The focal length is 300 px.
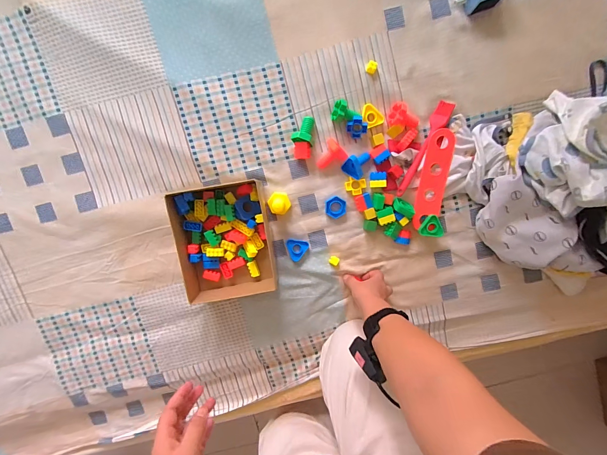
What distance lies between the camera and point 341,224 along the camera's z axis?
0.618 metres

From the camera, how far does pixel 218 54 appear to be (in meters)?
0.560

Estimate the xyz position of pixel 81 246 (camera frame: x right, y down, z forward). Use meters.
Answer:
(-0.458, 0.039, 0.610)

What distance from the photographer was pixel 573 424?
1474mm

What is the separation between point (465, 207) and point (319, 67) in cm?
40.6

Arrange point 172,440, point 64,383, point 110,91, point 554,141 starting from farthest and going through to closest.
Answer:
1. point 64,383
2. point 110,91
3. point 554,141
4. point 172,440

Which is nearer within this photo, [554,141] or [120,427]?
[554,141]

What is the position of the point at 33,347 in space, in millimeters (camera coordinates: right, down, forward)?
(-582, 258, 638)

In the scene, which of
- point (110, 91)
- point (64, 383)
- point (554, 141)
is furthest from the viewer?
point (64, 383)

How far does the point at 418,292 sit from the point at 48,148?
0.797 meters

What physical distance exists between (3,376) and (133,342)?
29.2cm

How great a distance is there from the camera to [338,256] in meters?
0.625

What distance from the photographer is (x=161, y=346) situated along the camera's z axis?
64.4 centimetres

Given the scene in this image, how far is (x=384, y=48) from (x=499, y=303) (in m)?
0.587

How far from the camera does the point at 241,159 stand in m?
0.587

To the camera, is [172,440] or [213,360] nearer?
[172,440]

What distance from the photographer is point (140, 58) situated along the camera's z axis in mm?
556

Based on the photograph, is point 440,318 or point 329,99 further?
point 440,318

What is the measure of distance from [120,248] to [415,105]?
0.667m

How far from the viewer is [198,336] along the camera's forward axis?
64.3 cm

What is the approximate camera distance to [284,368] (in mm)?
683

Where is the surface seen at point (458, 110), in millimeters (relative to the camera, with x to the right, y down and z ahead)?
(307, -232, 585)

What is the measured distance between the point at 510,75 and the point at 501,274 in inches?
15.91
